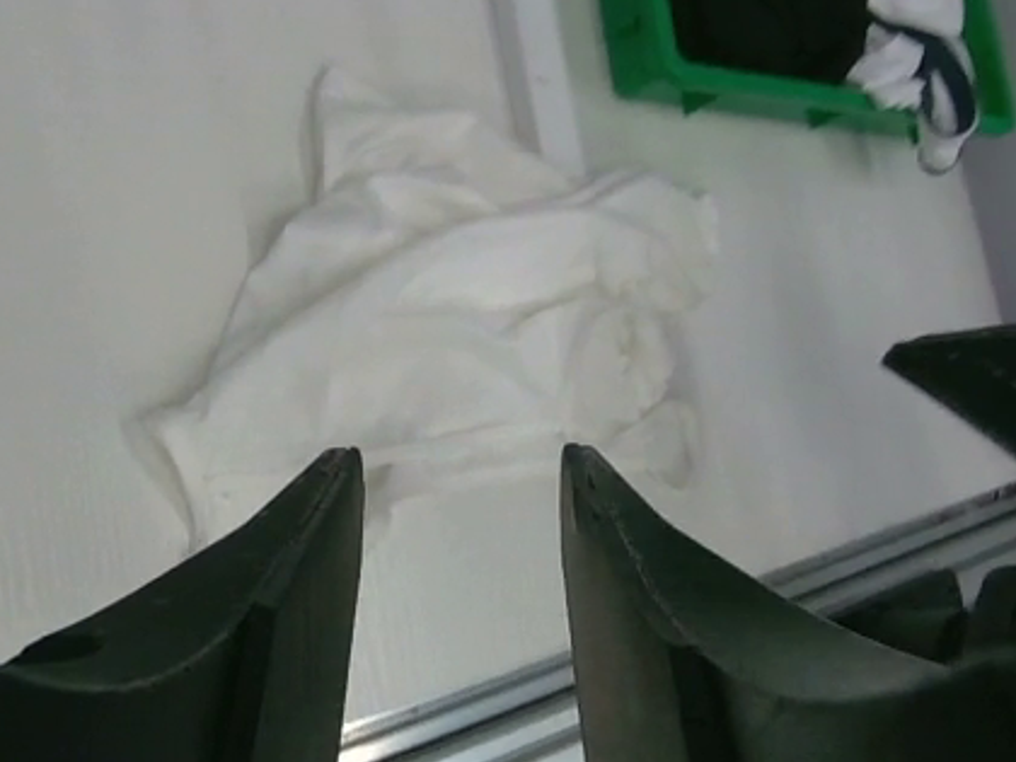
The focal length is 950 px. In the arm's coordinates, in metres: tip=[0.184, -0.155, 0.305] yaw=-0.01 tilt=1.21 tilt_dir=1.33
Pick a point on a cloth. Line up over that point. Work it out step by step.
Cloth: pixel (465, 310)
Going straight down, the gripper lands at: (103, 553)
Error right in the image ≈ 0.162 m
Error up in the image ≈ 0.127 m
Image right, in the arm's axes = (cos(yaw), sin(yaw)) = (cos(-0.01), sin(-0.01)) = (1.000, -0.010)
Image up, in the arm's axes = (-sin(yaw), cos(yaw)) = (0.010, 1.000)
Move = error right × image right + error up × image up = 0.162 × (1.000, -0.010) + 0.127 × (0.010, 1.000) = (0.163, 0.125) m
Target = tip + move = (0.184, -0.155) + (0.163, 0.125) = (0.347, -0.030) m
Distance to move = √(0.163² + 0.125²) = 0.205 m
Already lined up (within 0.02 m)? 0.205 ≥ 0.02, so no
